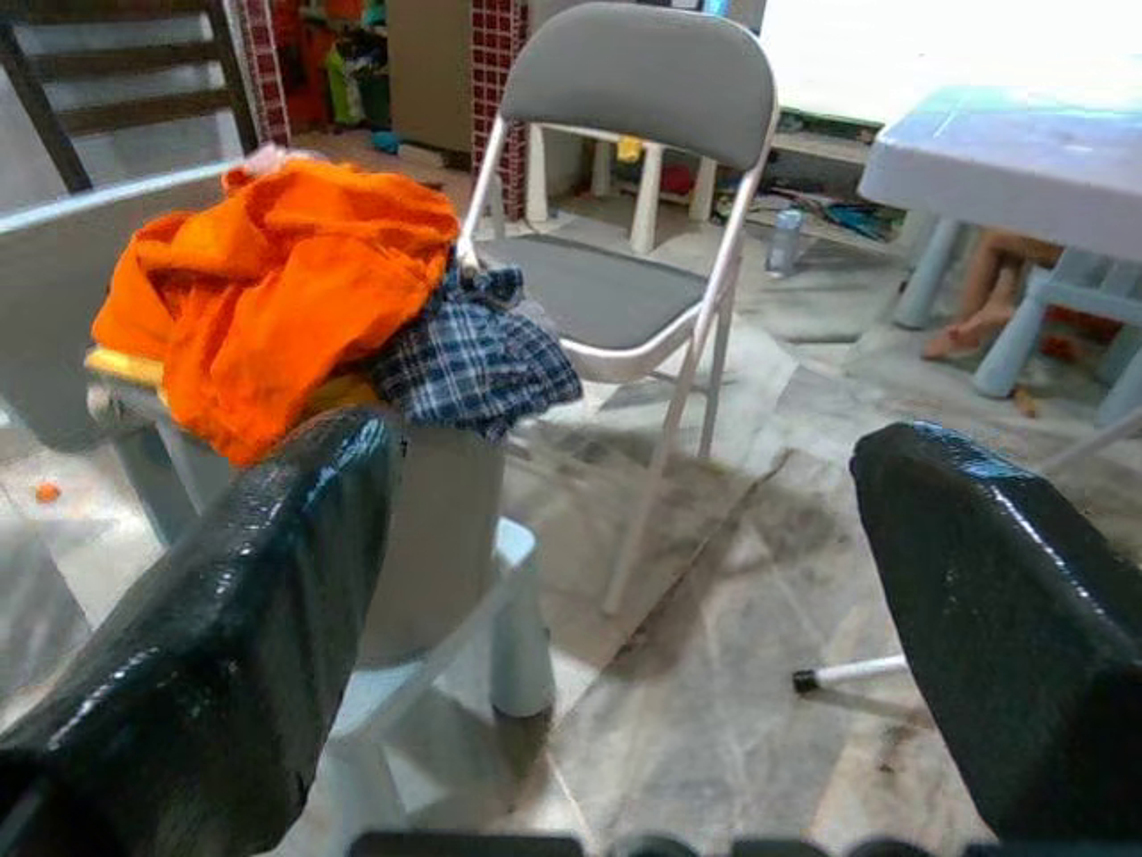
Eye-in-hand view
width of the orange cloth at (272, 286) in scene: 19.5 cm
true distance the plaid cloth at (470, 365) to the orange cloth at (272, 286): 13.0 cm
